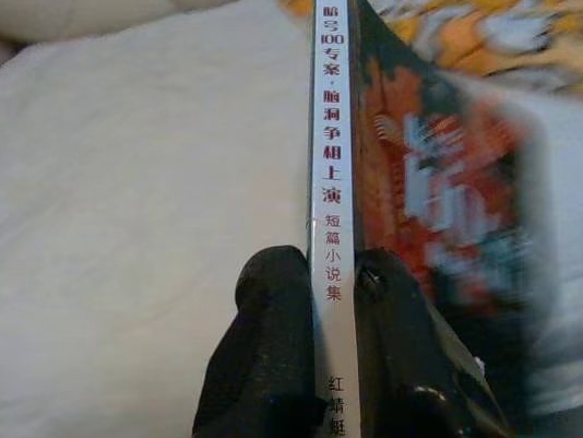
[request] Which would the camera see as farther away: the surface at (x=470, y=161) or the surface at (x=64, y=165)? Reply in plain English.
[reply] The surface at (x=64, y=165) is further.
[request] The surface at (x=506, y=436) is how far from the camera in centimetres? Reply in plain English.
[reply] The surface at (x=506, y=436) sits about 6.1 centimeters away.
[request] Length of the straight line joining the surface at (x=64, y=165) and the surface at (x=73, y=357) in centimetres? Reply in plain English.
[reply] Roughly 33.0 centimeters in a straight line.
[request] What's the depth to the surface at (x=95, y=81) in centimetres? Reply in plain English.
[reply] I'd estimate 86.7 centimeters.
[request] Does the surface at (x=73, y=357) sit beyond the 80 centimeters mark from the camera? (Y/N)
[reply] N
